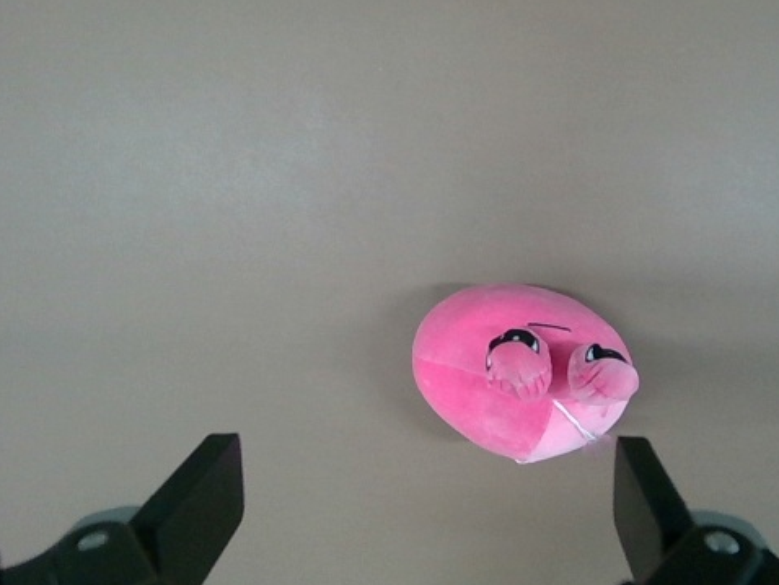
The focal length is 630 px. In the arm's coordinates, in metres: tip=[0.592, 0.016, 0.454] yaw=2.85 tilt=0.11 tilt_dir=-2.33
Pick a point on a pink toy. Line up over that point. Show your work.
Pink toy: at (519, 369)
Going straight down, the gripper lands at: (436, 308)
Error right in the image: about 0.057 m
Error up in the image: about -0.029 m
Image right, in the arm's axes = (cos(yaw), sin(yaw)) = (cos(2.85), sin(2.85)) = (-0.958, 0.287)
Image up, in the arm's axes = (-sin(yaw), cos(yaw)) = (-0.287, -0.958)
Move = error right * image right + error up * image up = 0.057 * (-0.958, 0.287) + (-0.029) * (-0.287, -0.958) = (-0.046, 0.044) m
New position = tip + move = (0.592, 0.016) + (-0.046, 0.044) = (0.546, 0.060) m
Distance to move = sqrt((-0.046)^2 + 0.044^2) = 0.064 m
Lined up before moving (within 0.02 m)? 0.064 >= 0.02, so no
